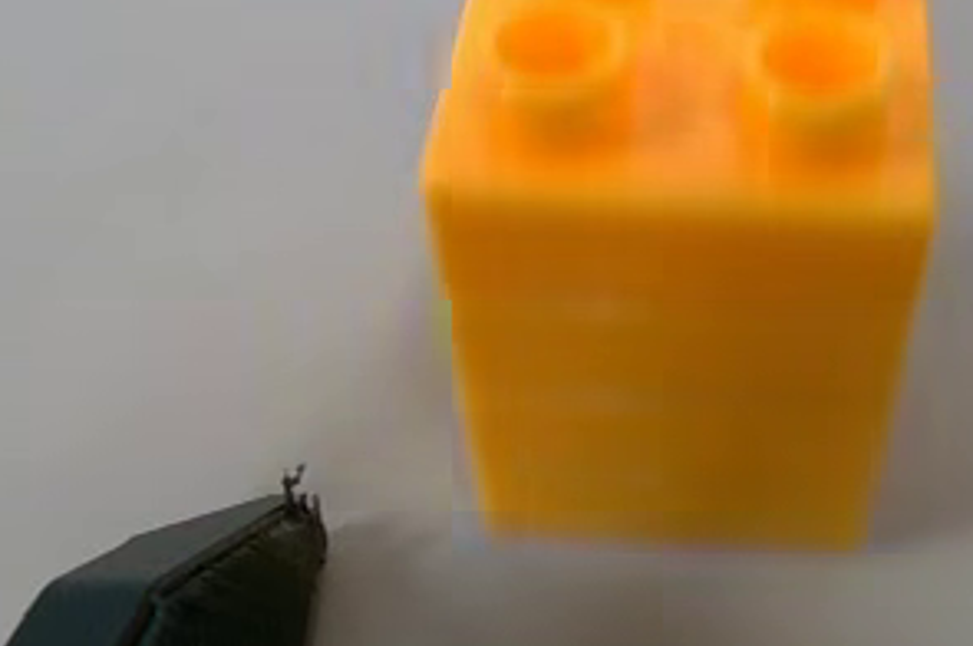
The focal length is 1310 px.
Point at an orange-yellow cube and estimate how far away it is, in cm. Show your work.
Location: (681, 153)
Opposite edges: (422, 190), (936, 213)
Apparent size = √((936 - 422)² + (213 - 190)²) = 515 px
Real size ≈ 2.9 cm
Depth = focal length · real size / apparent size = 1310 · 2.9 / 515 = 7.4 cm
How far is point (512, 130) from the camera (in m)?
0.075
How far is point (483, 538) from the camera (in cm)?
10.2
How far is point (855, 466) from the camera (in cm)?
9.0
